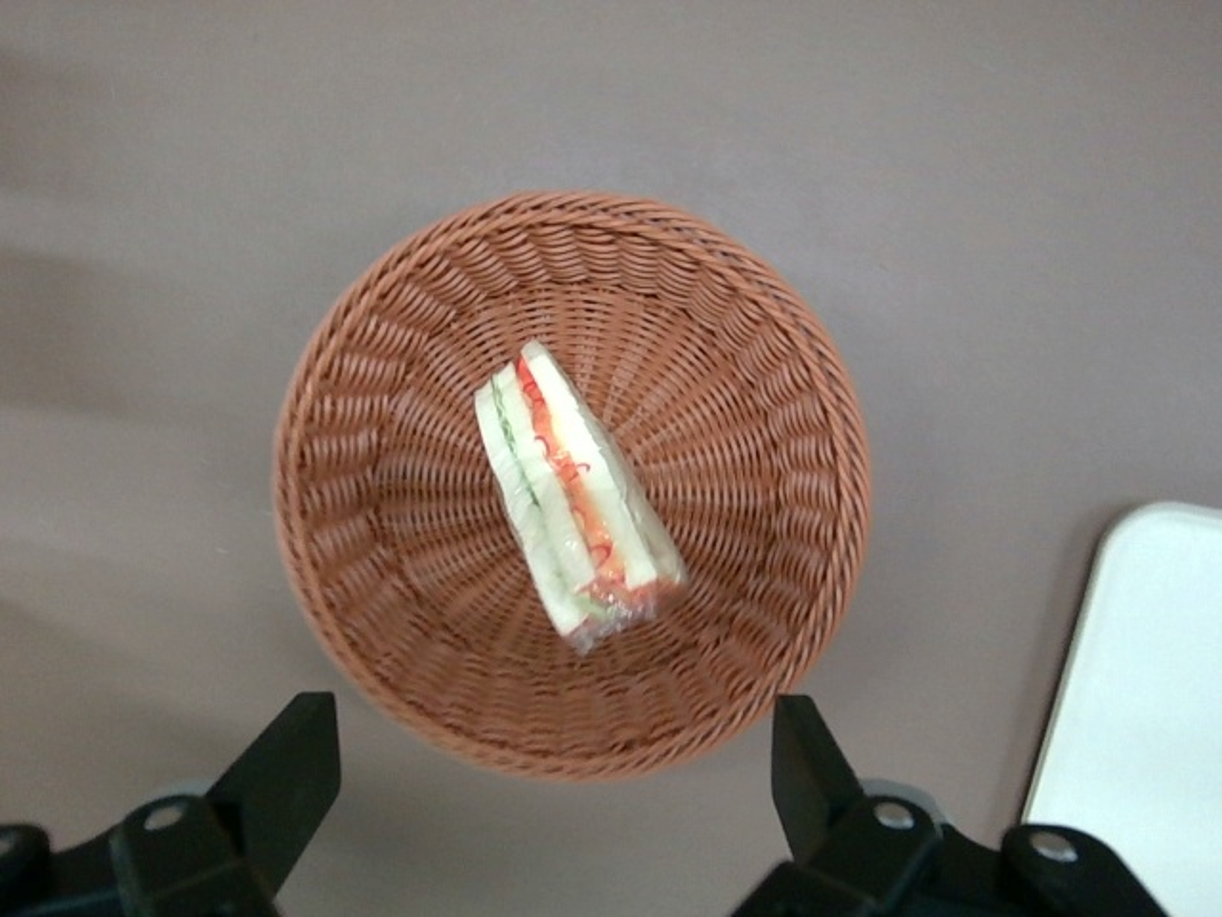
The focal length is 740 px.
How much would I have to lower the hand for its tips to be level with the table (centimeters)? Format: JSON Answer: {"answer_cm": 25.6}
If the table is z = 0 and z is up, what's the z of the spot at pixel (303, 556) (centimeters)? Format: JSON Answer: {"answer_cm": 5.4}
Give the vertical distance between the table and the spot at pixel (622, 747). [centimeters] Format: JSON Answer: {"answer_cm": 4.9}
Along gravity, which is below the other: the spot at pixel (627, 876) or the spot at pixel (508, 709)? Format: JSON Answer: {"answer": "spot at pixel (627, 876)"}
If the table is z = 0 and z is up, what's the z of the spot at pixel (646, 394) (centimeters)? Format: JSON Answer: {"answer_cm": 2.1}
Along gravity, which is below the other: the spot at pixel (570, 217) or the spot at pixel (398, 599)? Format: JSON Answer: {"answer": "spot at pixel (398, 599)"}
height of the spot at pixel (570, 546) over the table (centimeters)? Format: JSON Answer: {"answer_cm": 11.7}
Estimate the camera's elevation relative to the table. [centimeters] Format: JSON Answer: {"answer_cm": 41.1}
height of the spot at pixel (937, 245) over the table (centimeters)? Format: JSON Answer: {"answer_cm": 0.0}
